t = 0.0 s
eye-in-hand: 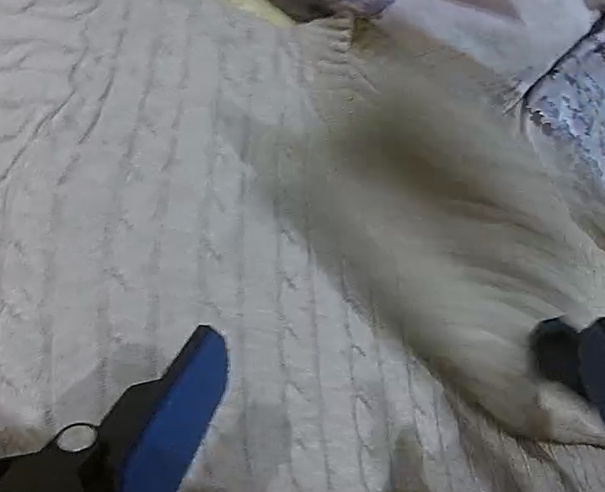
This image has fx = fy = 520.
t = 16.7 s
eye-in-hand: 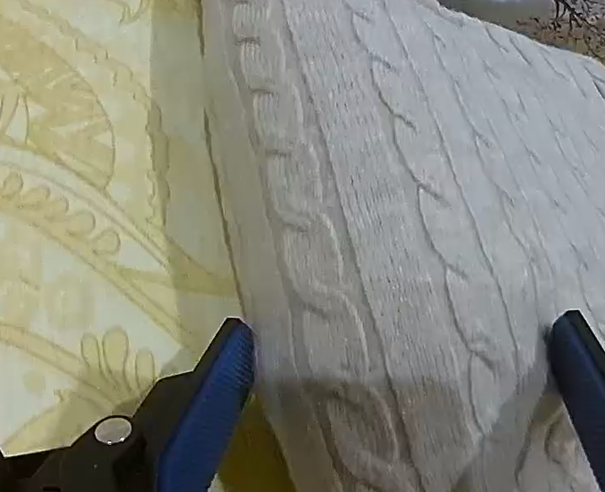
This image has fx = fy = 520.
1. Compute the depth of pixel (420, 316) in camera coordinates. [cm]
About 11.6 cm.
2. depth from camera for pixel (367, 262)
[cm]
About 12.0 cm.
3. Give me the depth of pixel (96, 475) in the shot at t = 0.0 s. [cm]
About 7.6 cm.
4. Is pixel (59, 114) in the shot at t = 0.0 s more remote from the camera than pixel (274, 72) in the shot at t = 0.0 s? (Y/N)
N.
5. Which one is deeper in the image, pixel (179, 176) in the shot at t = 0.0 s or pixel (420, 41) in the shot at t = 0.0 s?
Pixel (420, 41) in the shot at t = 0.0 s.
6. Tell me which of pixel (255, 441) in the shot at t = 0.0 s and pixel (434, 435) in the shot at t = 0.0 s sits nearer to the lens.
Pixel (255, 441) in the shot at t = 0.0 s.
